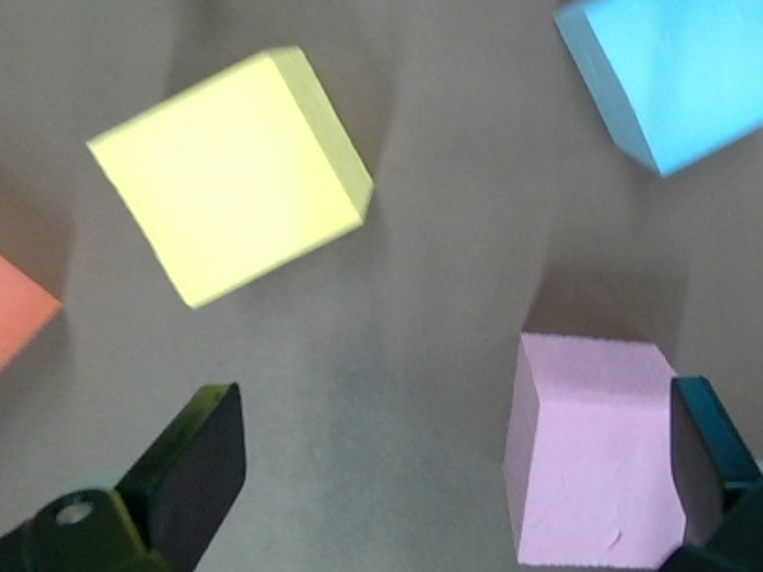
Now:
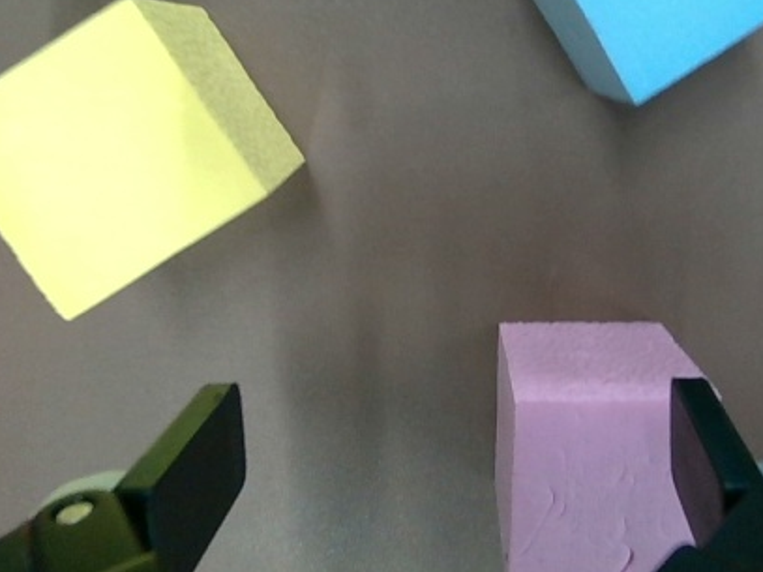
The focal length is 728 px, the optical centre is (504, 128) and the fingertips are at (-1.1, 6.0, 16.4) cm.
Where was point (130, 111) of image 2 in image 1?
[261, 145]
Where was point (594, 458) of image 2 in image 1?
[598, 451]
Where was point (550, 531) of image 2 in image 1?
[556, 510]
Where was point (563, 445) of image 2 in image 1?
[575, 439]
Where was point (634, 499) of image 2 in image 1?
[627, 488]
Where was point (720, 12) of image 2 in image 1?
[736, 107]
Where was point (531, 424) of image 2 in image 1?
[550, 420]
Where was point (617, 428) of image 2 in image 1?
[620, 428]
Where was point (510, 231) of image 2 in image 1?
[539, 259]
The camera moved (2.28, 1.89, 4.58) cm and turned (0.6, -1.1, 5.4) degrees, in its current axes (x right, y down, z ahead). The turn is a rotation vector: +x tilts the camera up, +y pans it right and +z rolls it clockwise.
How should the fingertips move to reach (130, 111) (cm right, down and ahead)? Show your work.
Same point in image 1: (261, 145)
Lens distortion: small
Without the rotation = (261, 145) rotated by (-0.6, 1.1, -5.4) degrees = (279, 175)
Shift in x = 279 - 130 = 149 px
Pixels from centre = 279 - 504 = -225 px
Depth = (focal length * move right - pixels from centre * move ahead) / shift = (728 * 2.28 - (-225) * 4.58) / 149 = (1659.84 - (-1030.5)) / 149 = 2690.34 / 149 = 18.1 cm
Right of the camera = (x - centre x) * depth / focal length = (130 - 504) * 18.1 / 728 = -9.3 cm
Down from the camera = (y - centre y) * depth / focal length = (111 - 128) * 18.1 / 728 = -0.4 cm
Offset = (right, down, depth) - fingertips = (-9.3, -0.4, 18.1) - (-1.1, 6.0, 16.4) = (-8.2, -6.4, 1.7) cm
Would the fingertips close on that exact spot? no
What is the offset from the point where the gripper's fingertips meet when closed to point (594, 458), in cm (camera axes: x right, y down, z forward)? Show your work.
Same point in image 1: (598, 451)
Lens distortion: small
Without the rotation = (598, 451) rotated by (-0.6, 1.1, -5.4) degrees = (643, 450)
Shift in x = 643 - 594 = 49 px
Pixels from centre = 643 - 504 = 139 px
Depth = (focal length * move right - pixels from centre * move ahead) / shift = (728 * 2.28 - 139 * 4.58) / 49 = (1659.84 - 636.62) / 49 = 1023.22 / 49 = 20.9 cm
Right of the camera = (x - centre x) * depth / focal length = (594 - 504) * 20.9 / 728 = 2.6 cm
Down from the camera = (y - centre y) * depth / focal length = (458 - 128) * 20.9 / 728 = 9.5 cm
Offset = (right, down, depth) - fingertips = (2.6, 9.5, 20.9) - (-1.1, 6.0, 16.4) = (3.7, 3.5, 4.5) cm
Would the fingertips close on that exact spot? no
